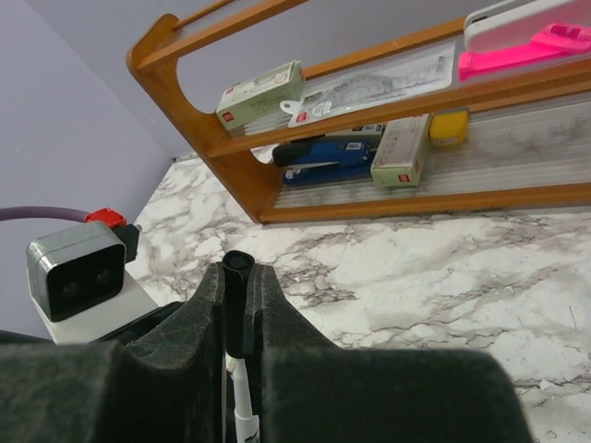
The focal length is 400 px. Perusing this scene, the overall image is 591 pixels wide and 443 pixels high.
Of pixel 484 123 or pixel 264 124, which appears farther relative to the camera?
pixel 484 123

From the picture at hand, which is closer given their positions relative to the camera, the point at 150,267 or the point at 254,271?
the point at 254,271

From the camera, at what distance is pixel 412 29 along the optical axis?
55.6cm

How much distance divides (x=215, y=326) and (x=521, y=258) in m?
0.399

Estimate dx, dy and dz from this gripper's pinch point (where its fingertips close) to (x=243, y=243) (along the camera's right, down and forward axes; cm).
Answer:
(-6.3, 1.4, 47.3)

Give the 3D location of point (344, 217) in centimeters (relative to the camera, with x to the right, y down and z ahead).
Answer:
(6.6, -0.6, 55.6)

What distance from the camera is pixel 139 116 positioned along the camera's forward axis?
0.892 m

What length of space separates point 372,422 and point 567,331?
1.298 ft

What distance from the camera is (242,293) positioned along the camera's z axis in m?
0.127

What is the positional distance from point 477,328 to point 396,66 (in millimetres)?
279

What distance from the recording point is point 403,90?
40.5 centimetres

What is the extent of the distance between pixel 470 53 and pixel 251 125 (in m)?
0.255

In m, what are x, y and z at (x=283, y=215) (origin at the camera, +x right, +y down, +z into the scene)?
(-0.018, -0.009, 0.586)

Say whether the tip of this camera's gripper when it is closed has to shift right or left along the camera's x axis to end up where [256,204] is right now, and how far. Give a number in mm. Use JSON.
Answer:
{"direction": "left", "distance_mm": 41}

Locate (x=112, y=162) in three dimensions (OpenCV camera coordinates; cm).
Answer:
(-40.1, -12.8, 84.3)

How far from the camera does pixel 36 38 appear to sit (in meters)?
0.723

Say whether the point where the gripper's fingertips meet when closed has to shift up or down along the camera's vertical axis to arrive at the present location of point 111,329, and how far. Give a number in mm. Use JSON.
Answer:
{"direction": "down", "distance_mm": 38}

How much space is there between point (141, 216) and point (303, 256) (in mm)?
453

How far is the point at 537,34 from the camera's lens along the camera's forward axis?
0.351 m

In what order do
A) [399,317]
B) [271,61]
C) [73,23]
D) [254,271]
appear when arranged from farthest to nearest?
[73,23] > [271,61] > [399,317] > [254,271]

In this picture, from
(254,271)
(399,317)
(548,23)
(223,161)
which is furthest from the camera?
(223,161)

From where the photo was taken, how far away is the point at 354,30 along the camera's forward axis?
0.581m

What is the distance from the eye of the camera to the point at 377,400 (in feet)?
0.105

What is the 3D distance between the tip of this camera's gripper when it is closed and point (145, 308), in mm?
103

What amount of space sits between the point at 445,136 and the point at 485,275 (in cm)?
19.7

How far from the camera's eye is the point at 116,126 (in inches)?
33.89

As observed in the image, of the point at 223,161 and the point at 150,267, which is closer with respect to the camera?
the point at 223,161
